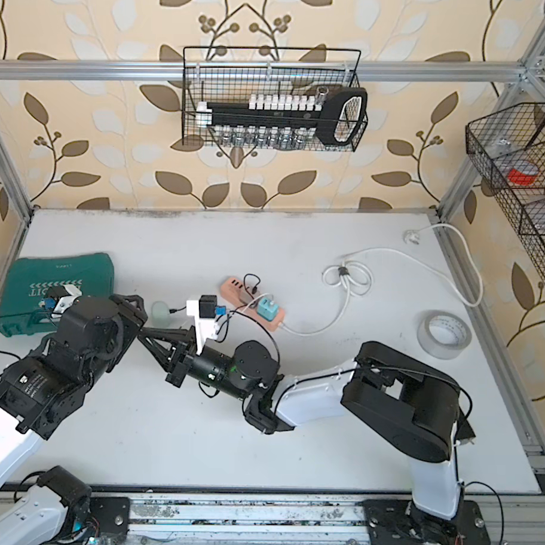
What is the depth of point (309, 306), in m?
1.028
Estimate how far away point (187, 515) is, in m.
0.763
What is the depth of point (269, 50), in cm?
91.8
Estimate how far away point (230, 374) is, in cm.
66.8
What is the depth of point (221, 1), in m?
0.844
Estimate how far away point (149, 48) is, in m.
0.917
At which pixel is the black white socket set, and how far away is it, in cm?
(334, 115), 84.8 cm
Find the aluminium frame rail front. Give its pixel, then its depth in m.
(174, 535), 0.741 m
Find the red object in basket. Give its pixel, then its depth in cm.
(521, 174), 81.3 cm
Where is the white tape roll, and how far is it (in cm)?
(444, 335), 97.4 cm
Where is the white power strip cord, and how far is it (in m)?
(348, 278), 1.034 m
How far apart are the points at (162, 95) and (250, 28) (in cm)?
23.6
